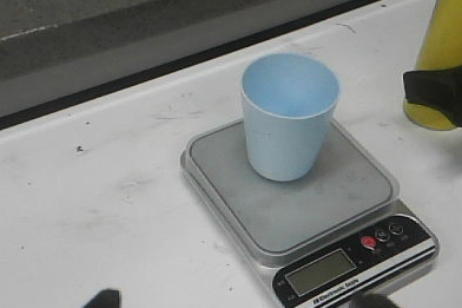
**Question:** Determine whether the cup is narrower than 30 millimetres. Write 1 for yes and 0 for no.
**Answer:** 0

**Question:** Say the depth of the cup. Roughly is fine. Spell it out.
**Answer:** four hundred sixty-eight millimetres

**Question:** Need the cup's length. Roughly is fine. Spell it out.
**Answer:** one hundred millimetres

